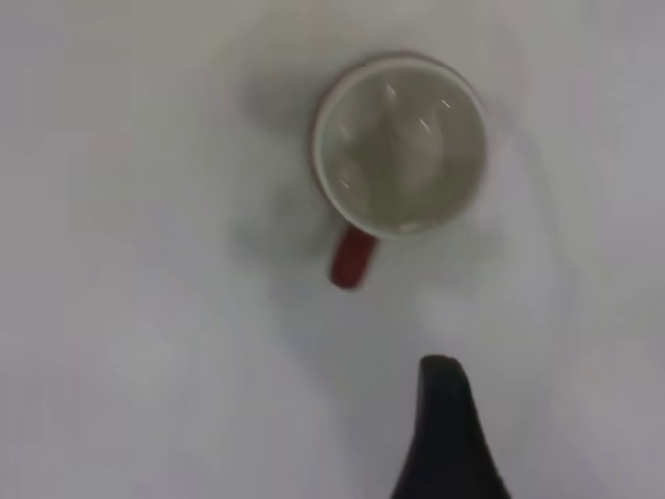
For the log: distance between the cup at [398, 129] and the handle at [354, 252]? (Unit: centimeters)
Around 7.4 centimeters

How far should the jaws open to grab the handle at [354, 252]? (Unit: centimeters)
Around 1.9 centimeters

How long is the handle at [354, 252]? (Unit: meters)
Around 0.035 meters

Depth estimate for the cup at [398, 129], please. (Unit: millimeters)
Around 363 millimeters

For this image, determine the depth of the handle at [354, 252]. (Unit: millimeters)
Around 369 millimeters

